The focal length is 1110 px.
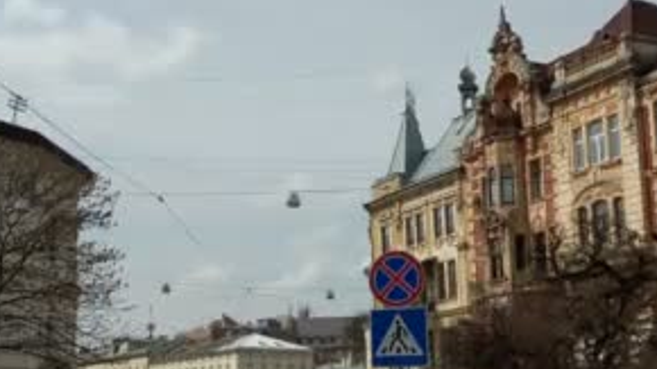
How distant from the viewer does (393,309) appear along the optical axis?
547 inches

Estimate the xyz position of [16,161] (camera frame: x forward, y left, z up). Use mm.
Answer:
(35407, 9936, 720)

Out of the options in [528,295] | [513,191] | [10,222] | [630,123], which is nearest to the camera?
[10,222]

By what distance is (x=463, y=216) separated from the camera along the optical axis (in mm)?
67715

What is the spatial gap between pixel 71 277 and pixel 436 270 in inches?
1466

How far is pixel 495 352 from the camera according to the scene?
3927 cm

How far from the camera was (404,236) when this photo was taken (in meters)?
75.1

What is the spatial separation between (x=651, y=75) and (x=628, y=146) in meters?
3.25

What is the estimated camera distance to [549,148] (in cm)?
5719

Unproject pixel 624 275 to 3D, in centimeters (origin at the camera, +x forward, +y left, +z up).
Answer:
(1996, -533, -163)

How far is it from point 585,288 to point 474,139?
3037 cm

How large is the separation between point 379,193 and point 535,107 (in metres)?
21.5

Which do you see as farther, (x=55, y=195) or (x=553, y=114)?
(x=553, y=114)

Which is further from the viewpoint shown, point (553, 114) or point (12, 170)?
point (553, 114)

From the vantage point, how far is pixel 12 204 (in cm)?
3455

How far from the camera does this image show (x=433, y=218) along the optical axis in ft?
235

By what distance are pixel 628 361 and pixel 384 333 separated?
19229 mm

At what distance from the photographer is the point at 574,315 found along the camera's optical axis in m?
33.4

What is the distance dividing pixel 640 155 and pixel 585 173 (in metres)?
4.25

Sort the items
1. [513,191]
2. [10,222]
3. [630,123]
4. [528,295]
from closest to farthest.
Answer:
[10,222] → [528,295] → [630,123] → [513,191]

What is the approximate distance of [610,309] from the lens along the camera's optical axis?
31086mm

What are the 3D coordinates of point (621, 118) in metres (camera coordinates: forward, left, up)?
(50.29, -13.31, 2.98)

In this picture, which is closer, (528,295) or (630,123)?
(528,295)
